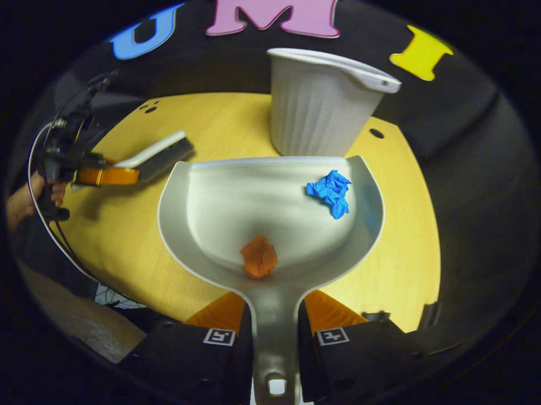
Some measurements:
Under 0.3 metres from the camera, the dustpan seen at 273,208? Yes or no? yes
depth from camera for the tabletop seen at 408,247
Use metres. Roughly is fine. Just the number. 0.26
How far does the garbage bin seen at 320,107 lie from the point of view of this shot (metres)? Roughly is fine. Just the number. 0.21
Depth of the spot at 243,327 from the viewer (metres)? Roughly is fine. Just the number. 0.07
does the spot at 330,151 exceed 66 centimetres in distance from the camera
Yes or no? no
